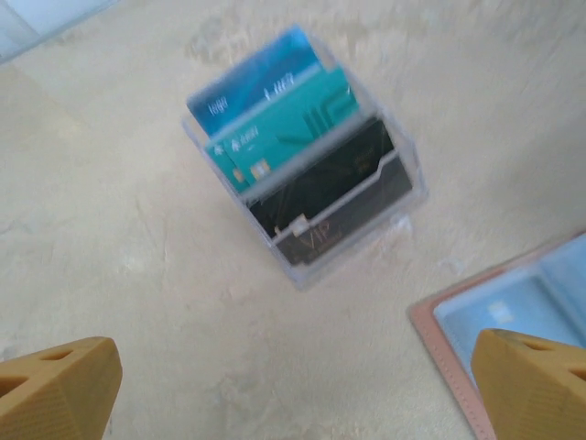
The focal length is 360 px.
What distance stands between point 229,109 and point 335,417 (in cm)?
19.0

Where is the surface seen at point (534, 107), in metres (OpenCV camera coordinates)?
(0.167, -0.075, 0.240)

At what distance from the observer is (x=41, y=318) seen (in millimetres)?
270

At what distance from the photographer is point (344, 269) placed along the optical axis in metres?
0.23

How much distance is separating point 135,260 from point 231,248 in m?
0.08

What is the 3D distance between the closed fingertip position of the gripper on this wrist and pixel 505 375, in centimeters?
5.1

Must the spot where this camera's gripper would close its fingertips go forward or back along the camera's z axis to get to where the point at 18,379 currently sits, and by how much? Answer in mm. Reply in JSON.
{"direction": "back", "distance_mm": 23}

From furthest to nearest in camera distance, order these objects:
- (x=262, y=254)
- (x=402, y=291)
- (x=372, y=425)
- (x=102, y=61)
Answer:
(x=102, y=61), (x=262, y=254), (x=402, y=291), (x=372, y=425)

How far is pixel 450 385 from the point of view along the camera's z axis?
188 mm

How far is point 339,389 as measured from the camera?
0.20 meters

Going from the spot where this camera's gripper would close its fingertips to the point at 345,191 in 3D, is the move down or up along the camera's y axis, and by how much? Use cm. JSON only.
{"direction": "up", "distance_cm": 5.0}

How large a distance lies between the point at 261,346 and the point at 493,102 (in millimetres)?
230

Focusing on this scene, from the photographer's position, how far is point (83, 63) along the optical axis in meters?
0.39

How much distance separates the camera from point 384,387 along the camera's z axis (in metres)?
0.20

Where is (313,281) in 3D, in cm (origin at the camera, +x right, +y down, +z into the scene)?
(1.6, 4.1, 23.0)

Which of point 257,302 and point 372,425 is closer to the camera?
point 372,425

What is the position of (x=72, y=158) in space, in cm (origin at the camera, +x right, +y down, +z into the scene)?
(-20.5, -5.6, 33.4)

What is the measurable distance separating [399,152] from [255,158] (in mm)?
85

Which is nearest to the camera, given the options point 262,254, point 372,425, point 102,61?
point 372,425

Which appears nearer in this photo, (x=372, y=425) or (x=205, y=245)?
(x=372, y=425)

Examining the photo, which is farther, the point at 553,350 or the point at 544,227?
the point at 544,227

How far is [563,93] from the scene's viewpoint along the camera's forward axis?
239 millimetres

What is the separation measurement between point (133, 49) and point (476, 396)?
0.43 m

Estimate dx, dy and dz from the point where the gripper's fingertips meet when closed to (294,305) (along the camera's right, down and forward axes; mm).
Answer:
(2, 22, 133)

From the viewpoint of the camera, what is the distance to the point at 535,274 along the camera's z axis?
0.639ft

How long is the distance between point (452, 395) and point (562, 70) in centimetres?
23.0

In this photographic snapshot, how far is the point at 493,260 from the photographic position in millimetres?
209
